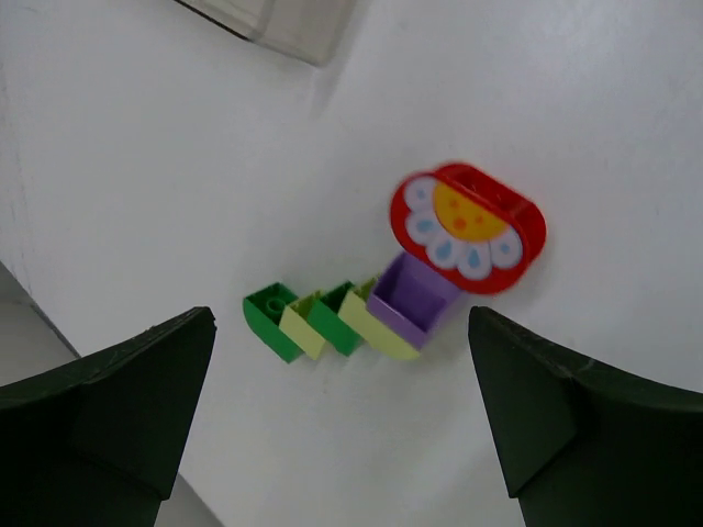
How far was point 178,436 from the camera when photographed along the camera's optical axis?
0.122 m

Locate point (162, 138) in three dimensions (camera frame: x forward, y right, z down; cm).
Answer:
(32.8, -14.8, -10.0)

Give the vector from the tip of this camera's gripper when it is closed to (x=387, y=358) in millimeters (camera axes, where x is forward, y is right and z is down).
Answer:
(113, 26, 38)

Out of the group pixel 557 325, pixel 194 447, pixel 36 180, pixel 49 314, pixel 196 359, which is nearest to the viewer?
pixel 196 359

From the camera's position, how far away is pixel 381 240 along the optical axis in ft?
0.818

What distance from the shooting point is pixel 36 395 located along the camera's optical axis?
7.6cm

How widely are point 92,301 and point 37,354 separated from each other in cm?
23.1

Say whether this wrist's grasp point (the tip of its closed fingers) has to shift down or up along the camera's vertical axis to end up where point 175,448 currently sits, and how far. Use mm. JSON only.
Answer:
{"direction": "down", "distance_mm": 34}

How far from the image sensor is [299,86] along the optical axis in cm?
25.8

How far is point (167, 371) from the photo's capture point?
115 mm

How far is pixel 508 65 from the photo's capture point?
0.655 ft

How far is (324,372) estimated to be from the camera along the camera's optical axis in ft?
0.948

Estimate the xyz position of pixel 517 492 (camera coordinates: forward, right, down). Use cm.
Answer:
(10.7, 4.1, 5.6)

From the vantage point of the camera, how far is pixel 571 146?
0.193 m

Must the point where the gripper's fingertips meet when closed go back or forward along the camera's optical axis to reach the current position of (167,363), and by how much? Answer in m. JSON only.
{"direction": "back", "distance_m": 0.034}

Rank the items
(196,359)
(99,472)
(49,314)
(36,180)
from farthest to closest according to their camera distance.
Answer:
1. (49,314)
2. (36,180)
3. (196,359)
4. (99,472)

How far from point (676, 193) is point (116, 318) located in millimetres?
433

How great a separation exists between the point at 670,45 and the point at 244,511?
413mm

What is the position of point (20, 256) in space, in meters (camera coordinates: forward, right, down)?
(0.482, -0.379, -0.015)

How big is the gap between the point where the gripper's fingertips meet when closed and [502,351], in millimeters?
57

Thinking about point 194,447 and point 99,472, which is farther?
point 194,447

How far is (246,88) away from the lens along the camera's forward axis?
279 millimetres

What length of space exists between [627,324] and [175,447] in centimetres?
19.2

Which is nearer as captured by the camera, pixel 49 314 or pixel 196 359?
pixel 196 359

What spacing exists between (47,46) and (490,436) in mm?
479

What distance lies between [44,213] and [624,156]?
505 millimetres

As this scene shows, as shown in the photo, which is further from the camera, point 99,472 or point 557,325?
point 557,325
